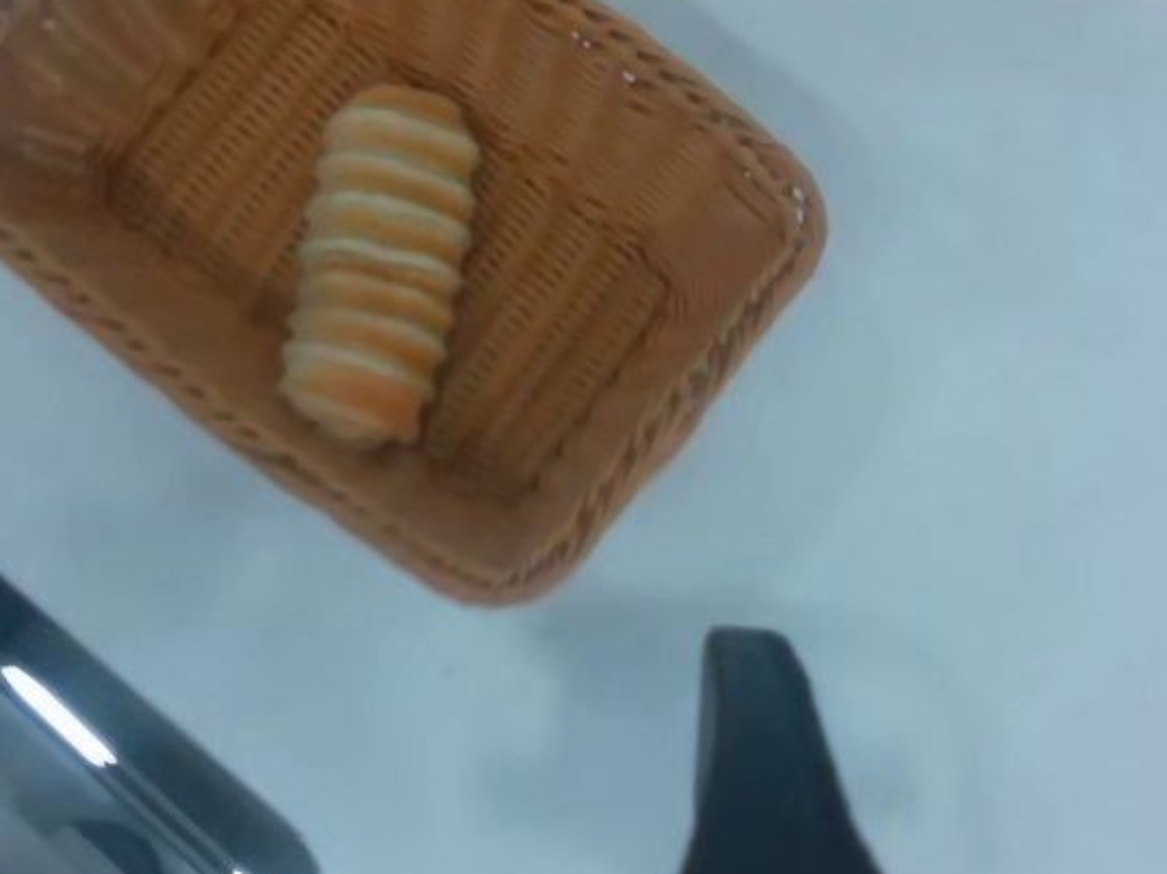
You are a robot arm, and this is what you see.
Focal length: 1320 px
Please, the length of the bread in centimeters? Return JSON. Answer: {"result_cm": 14.7}
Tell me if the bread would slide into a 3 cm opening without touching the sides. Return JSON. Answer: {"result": false}
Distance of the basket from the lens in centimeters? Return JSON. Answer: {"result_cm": 55.2}
